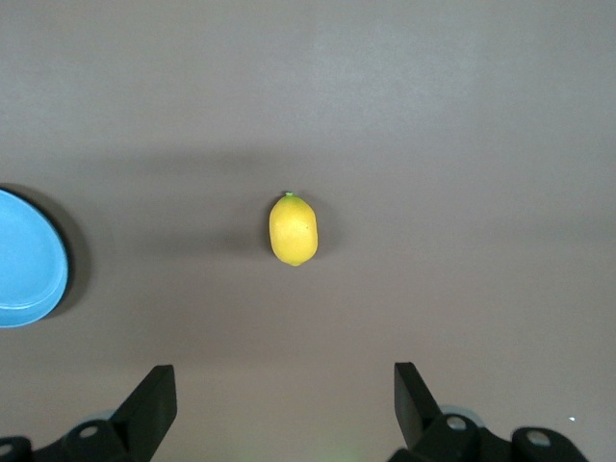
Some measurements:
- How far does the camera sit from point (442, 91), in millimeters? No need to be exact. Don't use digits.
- four hundred fifty-five millimetres
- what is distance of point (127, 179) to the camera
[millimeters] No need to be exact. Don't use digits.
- four hundred seventy-nine millimetres
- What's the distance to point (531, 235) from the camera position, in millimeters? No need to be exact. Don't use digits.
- five hundred twelve millimetres
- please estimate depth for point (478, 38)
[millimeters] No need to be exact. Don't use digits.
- four hundred thirty-eight millimetres
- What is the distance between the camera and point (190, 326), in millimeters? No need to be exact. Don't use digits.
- five hundred forty-four millimetres
